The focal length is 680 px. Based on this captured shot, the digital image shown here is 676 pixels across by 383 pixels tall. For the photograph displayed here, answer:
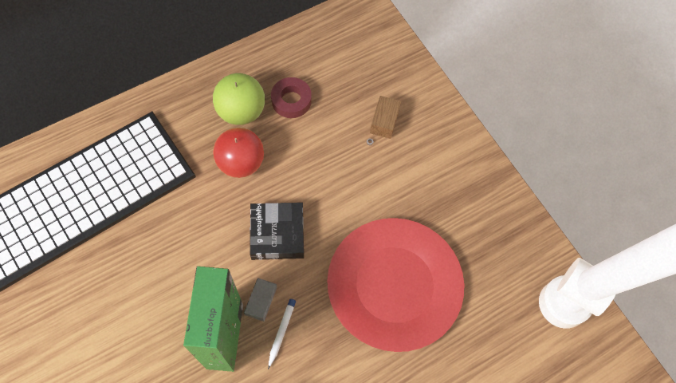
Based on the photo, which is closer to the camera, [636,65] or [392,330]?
[392,330]

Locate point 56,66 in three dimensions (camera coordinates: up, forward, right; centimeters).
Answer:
(21.4, 116.5, -48.2)

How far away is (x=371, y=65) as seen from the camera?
3.646 ft

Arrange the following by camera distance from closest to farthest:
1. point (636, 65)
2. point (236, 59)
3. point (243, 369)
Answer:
1. point (243, 369)
2. point (236, 59)
3. point (636, 65)

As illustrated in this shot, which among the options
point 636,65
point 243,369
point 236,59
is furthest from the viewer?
point 636,65

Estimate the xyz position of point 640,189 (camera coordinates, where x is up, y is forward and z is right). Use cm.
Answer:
(0.6, 196.9, 87.7)

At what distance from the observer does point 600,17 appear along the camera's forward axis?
220.5 centimetres

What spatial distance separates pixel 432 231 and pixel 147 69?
25.99 inches

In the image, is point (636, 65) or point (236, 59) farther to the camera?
point (636, 65)

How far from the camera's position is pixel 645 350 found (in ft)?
3.10

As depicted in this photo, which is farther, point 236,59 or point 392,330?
point 236,59

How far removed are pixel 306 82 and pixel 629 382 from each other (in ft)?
2.12

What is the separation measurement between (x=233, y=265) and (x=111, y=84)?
51.8 cm

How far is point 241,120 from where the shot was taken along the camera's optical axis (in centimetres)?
101.9

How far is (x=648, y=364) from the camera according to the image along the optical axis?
3.073 feet

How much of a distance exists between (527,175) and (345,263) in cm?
115.2

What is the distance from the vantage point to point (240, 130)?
3.235 feet

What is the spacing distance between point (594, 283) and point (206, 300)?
1.471 feet

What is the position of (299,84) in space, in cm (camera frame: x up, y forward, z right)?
(16.8, 107.0, -6.1)

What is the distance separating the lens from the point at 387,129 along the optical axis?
1035mm

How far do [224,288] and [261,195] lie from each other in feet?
0.86

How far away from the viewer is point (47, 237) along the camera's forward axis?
3.151 ft

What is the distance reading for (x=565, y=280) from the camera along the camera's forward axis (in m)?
0.87
